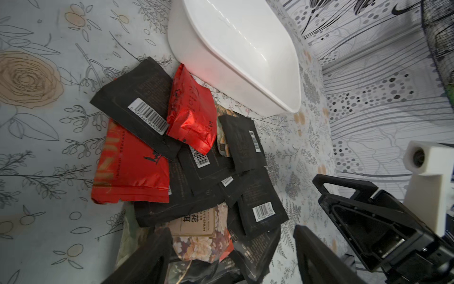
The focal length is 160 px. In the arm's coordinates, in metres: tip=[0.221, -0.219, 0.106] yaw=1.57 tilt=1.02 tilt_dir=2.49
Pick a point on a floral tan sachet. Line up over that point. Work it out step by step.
Floral tan sachet: pixel (196, 236)
Going straight down, the gripper lands at: (175, 220)
Gap right in the picture ≈ 0.020 m
Gap up in the picture ≈ -0.014 m
Picture right, in the arm's axes = (cos(yaw), sin(yaw)) = (cos(1.57), sin(1.57)) = (0.001, 1.000)
Picture up, in the arm's axes = (-sin(yaw), cos(yaw)) = (-1.000, 0.001)
Move = gap right · picture right + gap up · picture up = 0.020 · (0.001, 1.000) + (-0.014) · (-1.000, 0.001) = (0.014, 0.020) m
Goal = tip + move = (0.221, -0.219) + (0.014, 0.020) = (0.235, -0.199) m
Length of the move = √(0.014² + 0.020²) = 0.024 m
Lined up before the move (within 0.02 m)? 0.024 ≥ 0.02, so no
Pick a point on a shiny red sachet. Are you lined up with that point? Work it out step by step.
Shiny red sachet: pixel (191, 115)
Going straight down, the gripper lands at: (175, 220)
Gap right in the picture ≈ 0.002 m
Gap up in the picture ≈ 0.092 m
Picture right, in the arm's axes = (cos(yaw), sin(yaw)) = (cos(1.57), sin(1.57)) = (0.001, 1.000)
Picture up, in the arm's axes = (-sin(yaw), cos(yaw)) = (-1.000, 0.001)
Move = gap right · picture right + gap up · picture up = 0.002 · (0.001, 1.000) + 0.092 · (-1.000, 0.001) = (-0.092, 0.002) m
Goal = tip + move = (0.221, -0.219) + (-0.092, 0.002) = (0.129, -0.217) m
Length of the move = √((-0.092)² + 0.002²) = 0.092 m
Lined up (within 0.02 m)? 0.092 ≥ 0.02, so no
